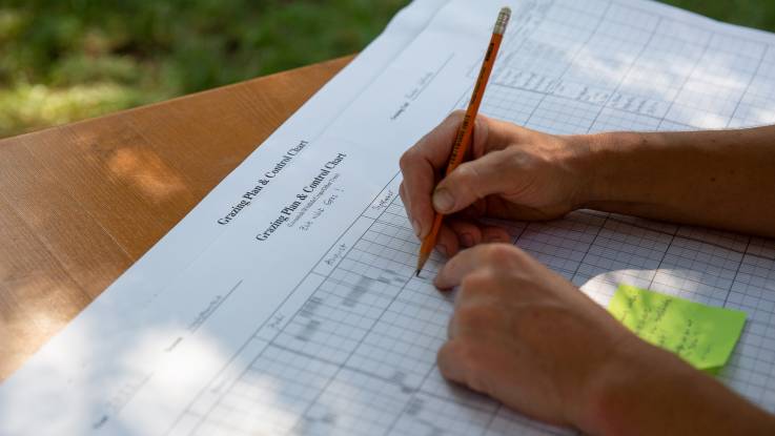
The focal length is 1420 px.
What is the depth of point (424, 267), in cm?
89.6
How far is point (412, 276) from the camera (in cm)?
88.9
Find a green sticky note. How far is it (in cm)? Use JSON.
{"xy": [679, 325], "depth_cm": 85.1}
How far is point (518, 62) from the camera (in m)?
1.094
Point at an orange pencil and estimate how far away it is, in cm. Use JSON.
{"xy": [467, 125], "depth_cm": 91.3}
